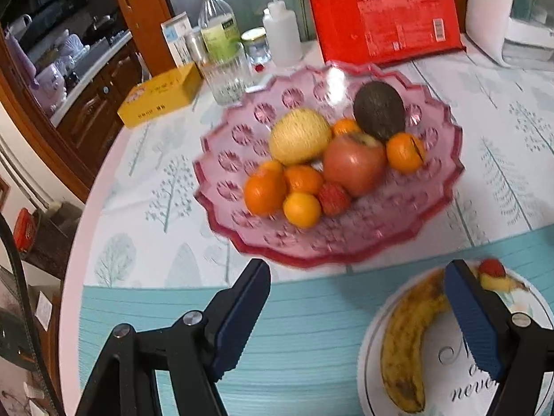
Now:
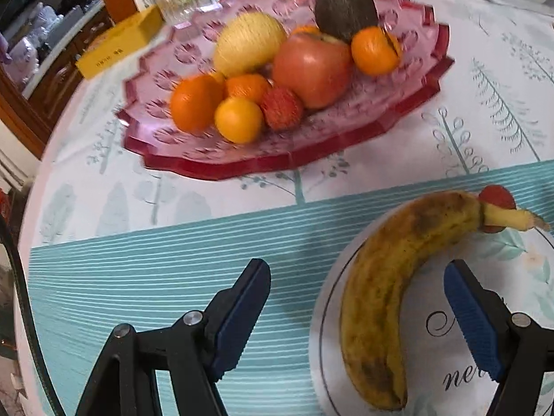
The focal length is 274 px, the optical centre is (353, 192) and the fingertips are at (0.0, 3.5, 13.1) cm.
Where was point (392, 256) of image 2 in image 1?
[417, 312]
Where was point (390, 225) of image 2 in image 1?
[415, 292]
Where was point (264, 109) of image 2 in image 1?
[321, 202]
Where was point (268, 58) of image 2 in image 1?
[318, 152]
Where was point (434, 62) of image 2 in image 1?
[451, 166]
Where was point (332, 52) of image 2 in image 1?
[372, 155]
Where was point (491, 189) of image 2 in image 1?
[488, 261]
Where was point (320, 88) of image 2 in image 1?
[363, 183]
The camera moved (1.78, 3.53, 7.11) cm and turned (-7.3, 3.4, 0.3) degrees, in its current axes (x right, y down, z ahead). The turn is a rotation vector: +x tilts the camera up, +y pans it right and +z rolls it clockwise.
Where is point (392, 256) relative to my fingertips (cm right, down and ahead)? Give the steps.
Same point in image 1: (417, 312)
Lens distortion: too large to triangulate
Depth by eye ≈ 13.9 cm
Right of the camera ≈ 2.0 cm
Down from the camera ≈ 3.4 cm
From the fingertips = (right, down, depth) - fingertips = (2.0, 3.4, 13.9) - (0.0, 3.5, 13.1) = (2.0, -0.1, 0.8) cm
Would the fingertips close on that exact spot? maybe
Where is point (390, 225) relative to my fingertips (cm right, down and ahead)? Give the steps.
Same point in image 1: (415, 292)
Lens distortion: too large to triangulate
Depth by eye ≈ 15.2 cm
Right of the camera = (x - centre x) * depth / focal length = (390 - 353) * 15.2 / 274 = 2.1 cm
Down from the camera = (y - centre y) * depth / focal length = (225 - 192) * 15.2 / 274 = 1.8 cm
From the fingertips = (right, down, depth) - fingertips = (2.1, 1.8, 15.2) - (0.0, 3.5, 13.1) = (2.1, -1.7, 2.1) cm
Would the fingertips close on that exact spot? no
